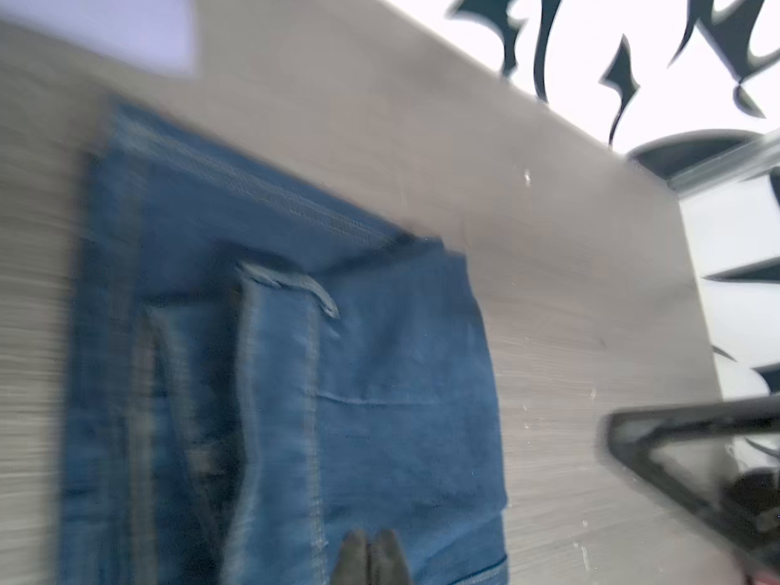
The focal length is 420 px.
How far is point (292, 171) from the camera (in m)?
0.274
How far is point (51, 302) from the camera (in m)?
0.187
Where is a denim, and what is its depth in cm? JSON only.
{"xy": [281, 401], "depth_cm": 21.3}
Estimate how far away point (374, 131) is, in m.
0.326
